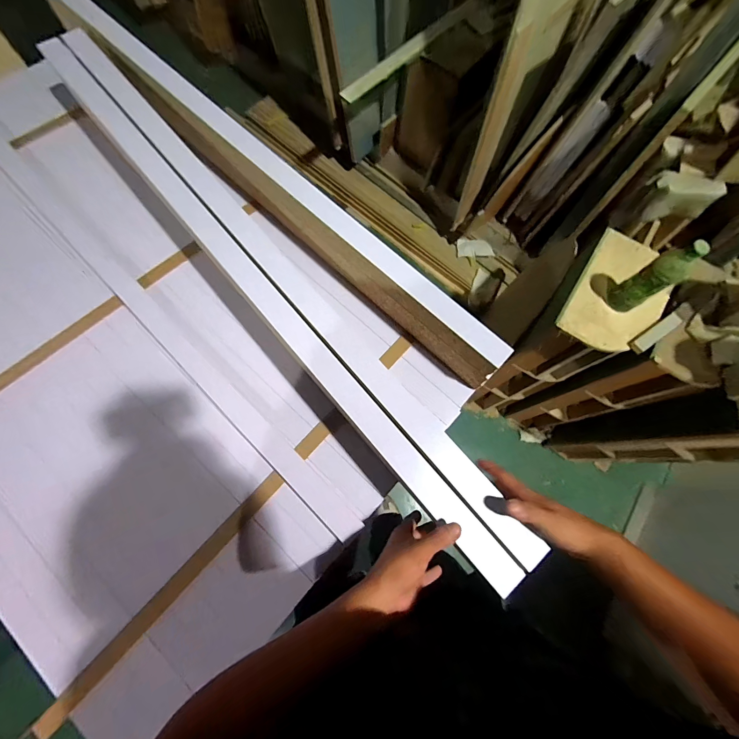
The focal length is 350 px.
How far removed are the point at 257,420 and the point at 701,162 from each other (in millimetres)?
1437

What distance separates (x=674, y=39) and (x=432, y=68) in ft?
2.585

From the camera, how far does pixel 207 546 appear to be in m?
0.528

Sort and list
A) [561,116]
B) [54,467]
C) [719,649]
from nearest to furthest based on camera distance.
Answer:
1. [719,649]
2. [54,467]
3. [561,116]

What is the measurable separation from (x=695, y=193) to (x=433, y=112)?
1017 millimetres

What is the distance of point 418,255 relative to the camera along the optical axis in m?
1.865

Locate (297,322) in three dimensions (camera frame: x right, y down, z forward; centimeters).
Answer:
(-10.8, -7.0, 52.1)

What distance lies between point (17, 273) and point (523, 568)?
3.254 feet

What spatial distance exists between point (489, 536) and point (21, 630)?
65.7 centimetres

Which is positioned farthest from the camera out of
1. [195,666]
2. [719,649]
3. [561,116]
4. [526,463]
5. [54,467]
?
[526,463]

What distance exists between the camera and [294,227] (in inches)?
26.32

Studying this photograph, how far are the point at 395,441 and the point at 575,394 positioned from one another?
3.561ft

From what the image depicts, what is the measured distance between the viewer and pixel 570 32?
1238 mm

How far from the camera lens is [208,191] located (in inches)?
22.85

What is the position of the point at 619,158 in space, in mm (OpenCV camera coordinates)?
(804, -676, 1109)

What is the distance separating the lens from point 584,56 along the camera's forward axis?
106.3 centimetres

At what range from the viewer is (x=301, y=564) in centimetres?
52.2

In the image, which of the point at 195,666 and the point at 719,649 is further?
the point at 195,666

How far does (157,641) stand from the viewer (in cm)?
48.5

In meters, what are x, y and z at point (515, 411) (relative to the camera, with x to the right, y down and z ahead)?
(0.654, 0.188, 1.552)

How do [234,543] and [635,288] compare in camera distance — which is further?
[635,288]

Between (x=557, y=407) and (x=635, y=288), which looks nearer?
(x=635, y=288)

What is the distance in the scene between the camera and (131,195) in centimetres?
69.6
